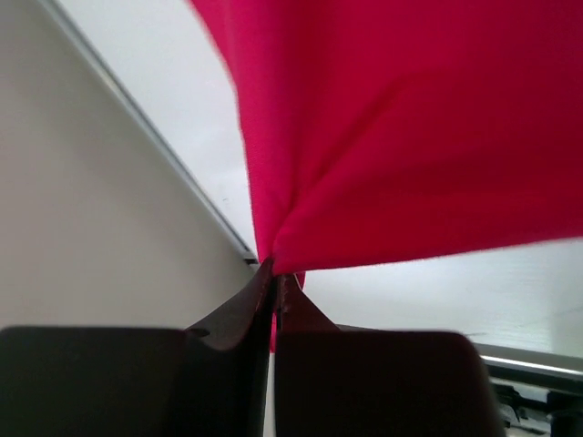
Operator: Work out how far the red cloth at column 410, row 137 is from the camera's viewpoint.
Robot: approx. 14.5cm
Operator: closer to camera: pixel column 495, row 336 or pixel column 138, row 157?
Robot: pixel column 495, row 336
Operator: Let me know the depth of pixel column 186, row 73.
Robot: approx. 20.2cm
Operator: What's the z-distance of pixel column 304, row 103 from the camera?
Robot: approx. 15.0cm
